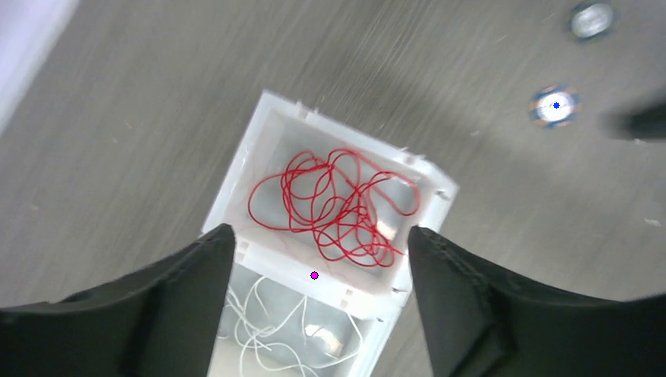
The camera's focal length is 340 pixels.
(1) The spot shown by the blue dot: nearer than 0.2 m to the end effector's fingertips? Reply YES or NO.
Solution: NO
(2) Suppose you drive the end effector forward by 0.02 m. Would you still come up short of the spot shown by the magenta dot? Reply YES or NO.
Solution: YES
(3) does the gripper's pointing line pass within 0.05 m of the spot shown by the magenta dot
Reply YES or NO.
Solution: NO
